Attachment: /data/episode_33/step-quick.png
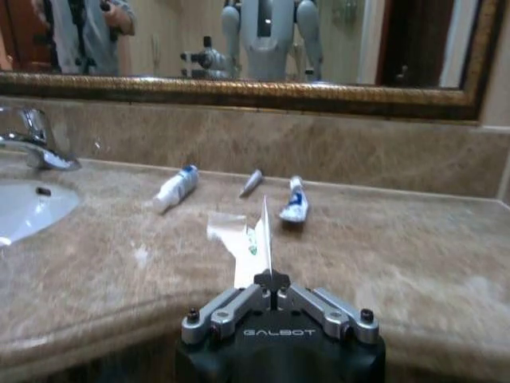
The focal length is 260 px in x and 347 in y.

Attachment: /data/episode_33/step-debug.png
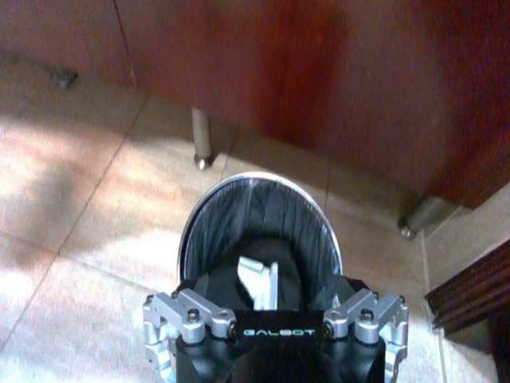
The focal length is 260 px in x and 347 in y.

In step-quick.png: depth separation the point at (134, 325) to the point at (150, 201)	24.5 cm
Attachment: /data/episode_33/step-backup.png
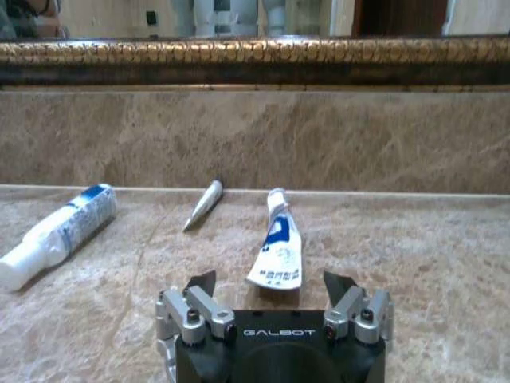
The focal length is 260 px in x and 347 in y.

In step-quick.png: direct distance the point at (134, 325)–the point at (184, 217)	21.0 cm
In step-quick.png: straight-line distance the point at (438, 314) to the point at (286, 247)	20.7 cm
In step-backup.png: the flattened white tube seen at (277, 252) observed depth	28.1 cm
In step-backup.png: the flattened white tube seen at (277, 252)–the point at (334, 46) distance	23.8 cm
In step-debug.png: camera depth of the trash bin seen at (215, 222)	44.3 cm
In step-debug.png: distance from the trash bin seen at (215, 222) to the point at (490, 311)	55.1 cm
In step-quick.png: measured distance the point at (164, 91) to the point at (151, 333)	49.3 cm
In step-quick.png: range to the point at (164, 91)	65.5 cm
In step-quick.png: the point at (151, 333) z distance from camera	29.4 cm
